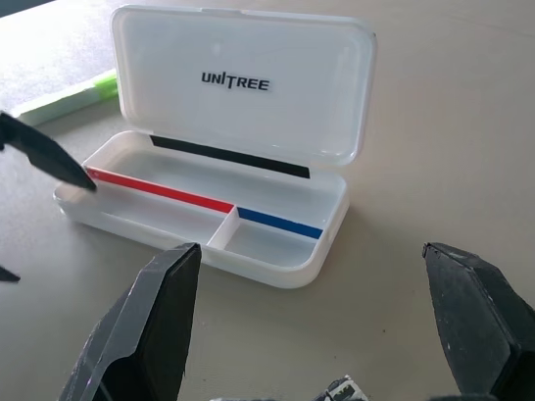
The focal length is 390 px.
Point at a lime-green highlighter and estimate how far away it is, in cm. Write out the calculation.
Pixel: (44, 108)
Opposite edges: (62, 90), (71, 112)
Span in the image = √((71 − 62)² + (112 − 90)²) = 24 px
Real span ≈ 2.2 cm
Depth = focal length × real span / span in the image = 390 × 2.2 / 24 = 35.8 cm
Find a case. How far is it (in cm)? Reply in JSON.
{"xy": [244, 103], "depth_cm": 26.6}
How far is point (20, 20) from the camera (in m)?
0.589
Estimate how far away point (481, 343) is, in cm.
8.7
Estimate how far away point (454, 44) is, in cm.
40.0
